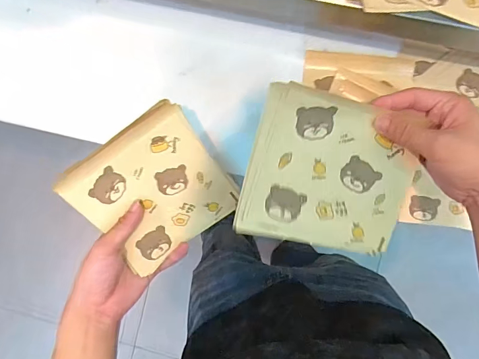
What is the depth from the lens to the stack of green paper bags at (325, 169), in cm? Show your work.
Edges: (250, 155), (405, 198)
True size parallel to the image plane ~ 15.0 cm
Apparent size = sqrt((405 - 250)**2 + (198 - 155)**2) = 161 px
Focal length ~ 370 px
Distance from the camera = focal length * true size / apparent size = 370 * 15.0 / 161 = 34.5 cm
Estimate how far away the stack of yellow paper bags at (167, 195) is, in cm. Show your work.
Edges: (66, 202), (183, 111)
True size parallel to the image plane ~ 16.4 cm
Apparent size = sqrt((183 - 66)**2 + (202 - 111)**2) = 148 px
Distance from the camera = focal length * true size / apparent size = 370 * 16.4 / 148 = 41.0 cm
